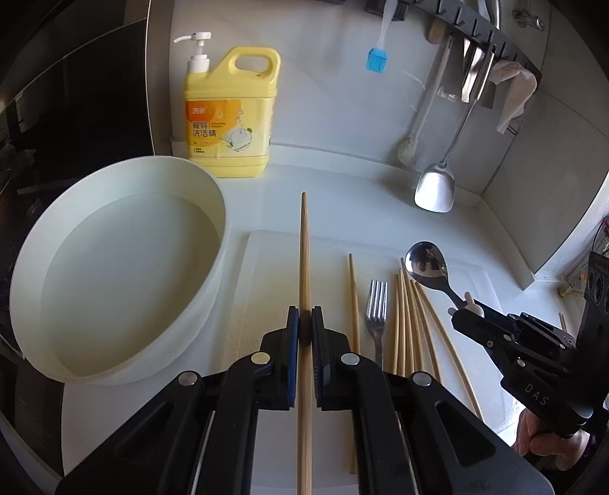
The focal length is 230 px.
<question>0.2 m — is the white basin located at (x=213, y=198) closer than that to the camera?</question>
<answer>No</answer>
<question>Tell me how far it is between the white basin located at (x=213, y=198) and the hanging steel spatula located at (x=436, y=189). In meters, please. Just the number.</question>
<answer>0.381</answer>
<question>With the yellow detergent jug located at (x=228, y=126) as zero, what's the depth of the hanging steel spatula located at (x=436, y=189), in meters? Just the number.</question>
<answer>0.089</answer>
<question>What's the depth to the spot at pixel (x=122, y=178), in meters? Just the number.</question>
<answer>0.246</answer>
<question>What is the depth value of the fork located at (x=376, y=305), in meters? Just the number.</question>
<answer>0.235</answer>
